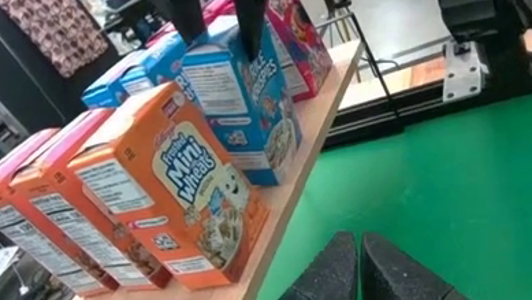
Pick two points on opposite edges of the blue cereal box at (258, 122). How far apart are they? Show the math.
Physical size ~ 13.3 cm
Edge pixels: (211, 23), (284, 177)
Apparent size = sqrt((284 - 211)**2 + (177 - 23)**2) = 170 px
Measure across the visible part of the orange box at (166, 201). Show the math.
Physical size ~ 8.0 cm
Edge pixels: (132, 233), (224, 151)
Apparent size = sqrt((224 - 132)**2 + (233 - 151)**2) = 123 px
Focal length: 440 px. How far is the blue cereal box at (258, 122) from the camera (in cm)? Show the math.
Distance = focal length * physical size / apparent size = 440 * 13.3 / 170 = 34.4 cm
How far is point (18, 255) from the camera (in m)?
2.873
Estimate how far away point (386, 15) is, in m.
3.481
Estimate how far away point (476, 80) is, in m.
0.588
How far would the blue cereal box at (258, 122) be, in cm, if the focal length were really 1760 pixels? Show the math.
Distance = focal length * physical size / apparent size = 1760 * 13.3 / 170 = 137.7 cm
